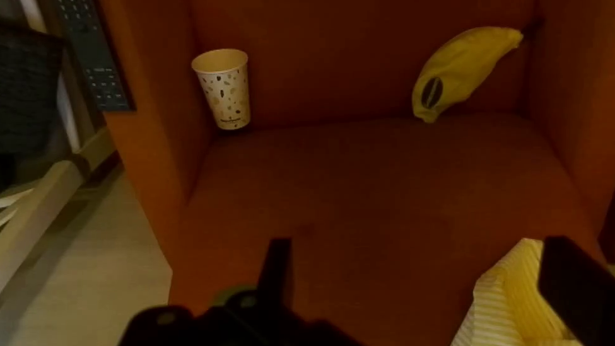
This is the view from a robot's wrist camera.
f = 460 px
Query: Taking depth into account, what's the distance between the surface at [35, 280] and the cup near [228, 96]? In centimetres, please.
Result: 48.5
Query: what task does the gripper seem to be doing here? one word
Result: Tidying
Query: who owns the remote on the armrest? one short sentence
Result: I can't tell who owns the remote from the photo.
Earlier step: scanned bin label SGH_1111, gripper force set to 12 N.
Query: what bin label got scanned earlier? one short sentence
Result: The scanned bin label was SGH_1111.
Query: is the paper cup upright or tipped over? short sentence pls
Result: The cup is upright.
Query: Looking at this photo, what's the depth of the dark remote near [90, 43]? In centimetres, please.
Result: 57.5
